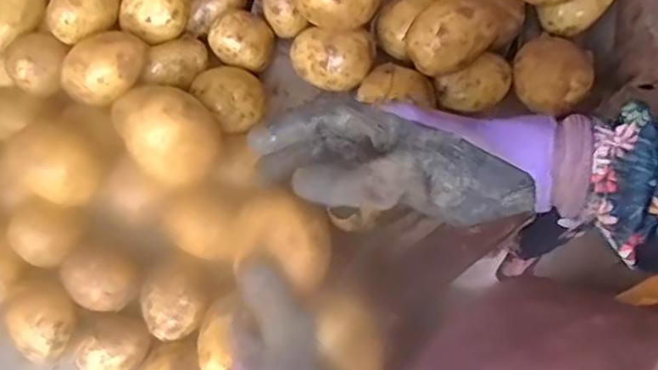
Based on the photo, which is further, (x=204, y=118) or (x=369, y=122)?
(x=204, y=118)

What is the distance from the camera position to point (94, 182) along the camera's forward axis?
1.543ft

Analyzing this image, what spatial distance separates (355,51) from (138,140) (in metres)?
0.200

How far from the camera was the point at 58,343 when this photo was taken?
428 mm

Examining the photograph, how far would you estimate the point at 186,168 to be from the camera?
0.449 m

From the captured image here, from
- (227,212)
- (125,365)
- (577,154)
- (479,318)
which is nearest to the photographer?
(577,154)

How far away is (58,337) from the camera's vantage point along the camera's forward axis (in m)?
0.427

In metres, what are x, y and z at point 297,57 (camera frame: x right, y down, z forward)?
(-0.030, -0.113, 0.543)

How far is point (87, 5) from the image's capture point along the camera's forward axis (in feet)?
1.587

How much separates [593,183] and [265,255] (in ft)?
0.543

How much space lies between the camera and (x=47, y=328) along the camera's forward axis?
16.67 inches

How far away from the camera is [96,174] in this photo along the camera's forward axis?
18.54 inches

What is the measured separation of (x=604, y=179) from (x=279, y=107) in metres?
0.314

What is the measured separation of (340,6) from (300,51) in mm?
61

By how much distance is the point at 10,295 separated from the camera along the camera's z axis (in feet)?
1.454

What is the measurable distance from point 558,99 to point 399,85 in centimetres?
13.7

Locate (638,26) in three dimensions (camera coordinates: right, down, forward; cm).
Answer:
(26.5, -13.6, 56.9)

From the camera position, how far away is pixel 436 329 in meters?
0.641

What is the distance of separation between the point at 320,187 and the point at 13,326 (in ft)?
0.929

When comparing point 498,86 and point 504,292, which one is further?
point 504,292

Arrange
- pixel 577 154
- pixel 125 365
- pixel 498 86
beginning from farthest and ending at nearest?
pixel 498 86 → pixel 125 365 → pixel 577 154

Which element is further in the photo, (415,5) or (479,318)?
(479,318)

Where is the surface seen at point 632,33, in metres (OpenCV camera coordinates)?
(0.265, -0.133, 0.580)
